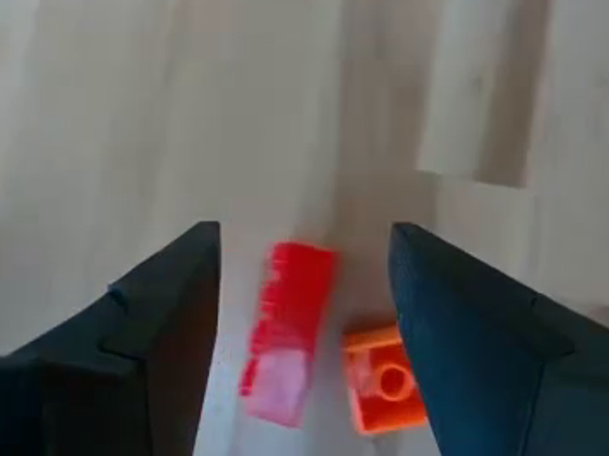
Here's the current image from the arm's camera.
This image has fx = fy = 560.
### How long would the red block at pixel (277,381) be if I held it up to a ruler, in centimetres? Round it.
7 cm.

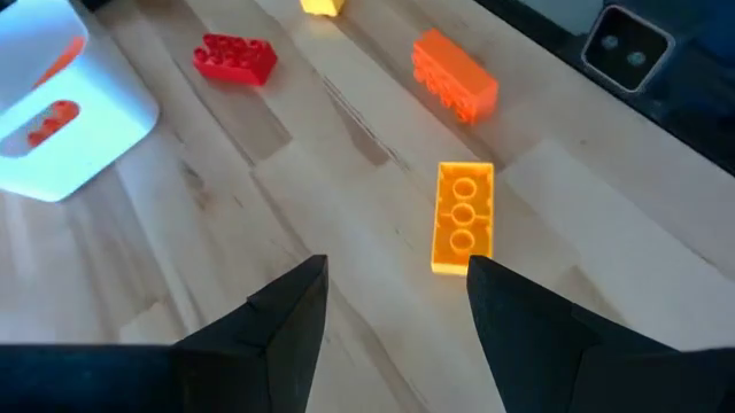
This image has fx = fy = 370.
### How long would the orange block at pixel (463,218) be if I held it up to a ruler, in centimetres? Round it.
7 cm.

